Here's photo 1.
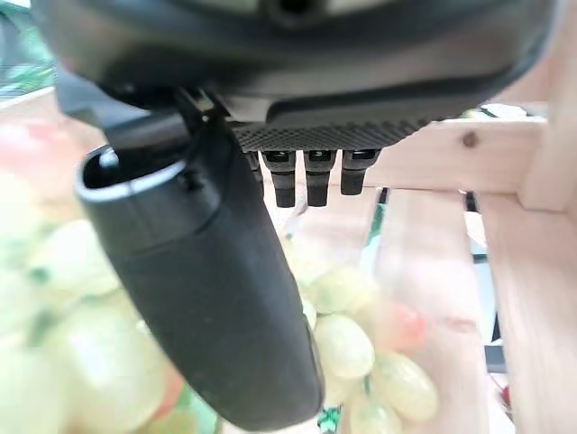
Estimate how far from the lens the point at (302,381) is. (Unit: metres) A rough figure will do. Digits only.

0.09

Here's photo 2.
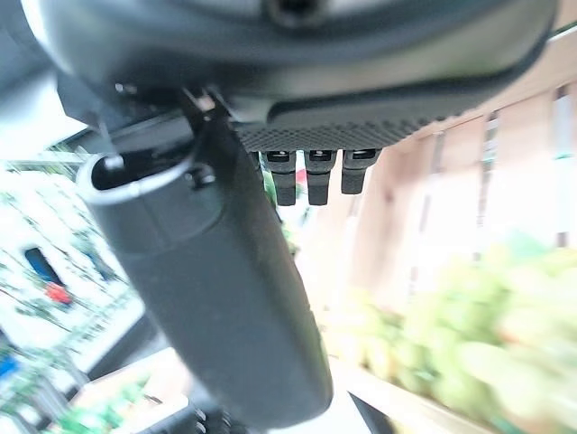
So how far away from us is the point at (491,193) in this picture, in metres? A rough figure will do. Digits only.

0.33

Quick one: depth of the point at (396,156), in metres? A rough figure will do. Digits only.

0.45

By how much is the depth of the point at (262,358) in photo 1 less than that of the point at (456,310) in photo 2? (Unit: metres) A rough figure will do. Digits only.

0.11

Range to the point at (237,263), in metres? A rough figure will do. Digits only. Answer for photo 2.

0.06

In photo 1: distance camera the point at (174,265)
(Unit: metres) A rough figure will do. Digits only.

0.06

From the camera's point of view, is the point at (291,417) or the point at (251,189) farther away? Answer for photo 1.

point at (291,417)

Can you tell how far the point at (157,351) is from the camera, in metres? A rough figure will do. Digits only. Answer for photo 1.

0.13

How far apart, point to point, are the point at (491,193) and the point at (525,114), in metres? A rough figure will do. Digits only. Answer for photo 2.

0.11

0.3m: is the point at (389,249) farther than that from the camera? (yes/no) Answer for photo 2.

yes

